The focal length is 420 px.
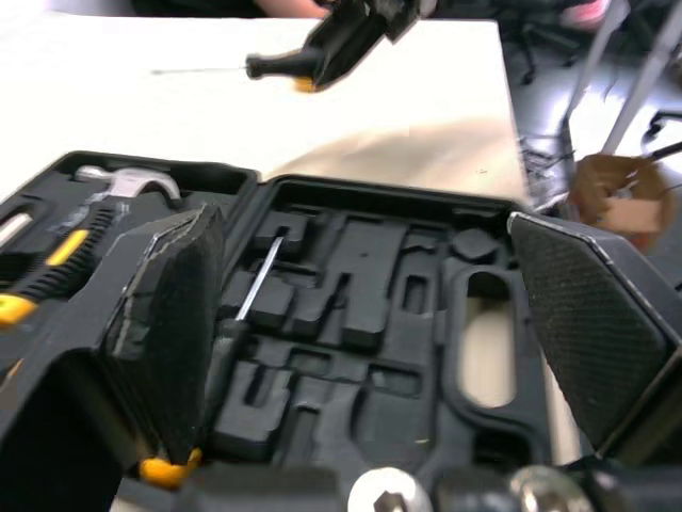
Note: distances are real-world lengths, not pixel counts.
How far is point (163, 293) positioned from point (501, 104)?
489mm

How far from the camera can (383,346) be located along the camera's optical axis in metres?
0.232

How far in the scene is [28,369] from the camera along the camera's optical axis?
52 mm

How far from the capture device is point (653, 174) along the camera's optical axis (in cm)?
113.9

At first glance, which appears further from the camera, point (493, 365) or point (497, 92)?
point (497, 92)

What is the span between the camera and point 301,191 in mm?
314

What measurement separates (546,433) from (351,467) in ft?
0.281

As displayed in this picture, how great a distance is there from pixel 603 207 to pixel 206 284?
1.257 meters

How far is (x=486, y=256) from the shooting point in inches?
10.57

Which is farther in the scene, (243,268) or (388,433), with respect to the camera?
(243,268)

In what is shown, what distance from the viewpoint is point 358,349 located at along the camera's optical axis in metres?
0.230

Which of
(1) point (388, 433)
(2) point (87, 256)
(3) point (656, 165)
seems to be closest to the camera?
(1) point (388, 433)

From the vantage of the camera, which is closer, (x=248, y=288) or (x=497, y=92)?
(x=248, y=288)

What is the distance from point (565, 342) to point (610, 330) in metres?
0.014

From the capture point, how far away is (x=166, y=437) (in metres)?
0.066

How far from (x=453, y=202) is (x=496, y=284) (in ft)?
0.224

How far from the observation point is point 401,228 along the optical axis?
29.1 cm

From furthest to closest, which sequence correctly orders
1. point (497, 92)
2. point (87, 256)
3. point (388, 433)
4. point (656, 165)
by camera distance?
1. point (656, 165)
2. point (497, 92)
3. point (87, 256)
4. point (388, 433)

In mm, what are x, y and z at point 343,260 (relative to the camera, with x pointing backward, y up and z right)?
(-274, -4, 1)

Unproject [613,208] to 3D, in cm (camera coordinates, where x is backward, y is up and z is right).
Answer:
(-110.2, 12.2, 72.1)

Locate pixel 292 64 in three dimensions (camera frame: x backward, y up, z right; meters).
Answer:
(-0.318, 0.145, -0.038)

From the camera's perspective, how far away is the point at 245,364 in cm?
21.4

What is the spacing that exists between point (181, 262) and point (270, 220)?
0.228 metres
